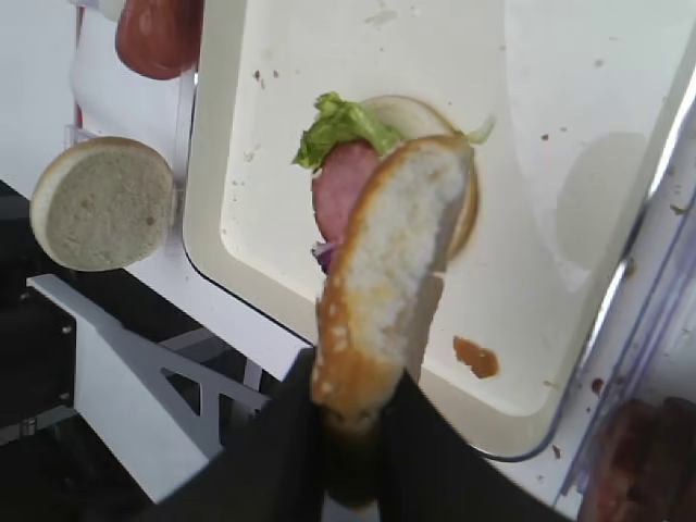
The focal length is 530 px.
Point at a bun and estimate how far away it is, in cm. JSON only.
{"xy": [102, 196], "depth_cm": 34.1}
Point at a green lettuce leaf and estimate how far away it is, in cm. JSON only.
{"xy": [344, 120], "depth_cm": 24.1}
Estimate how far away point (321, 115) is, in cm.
24.5
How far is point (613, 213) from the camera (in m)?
0.22
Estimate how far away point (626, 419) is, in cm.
19.6
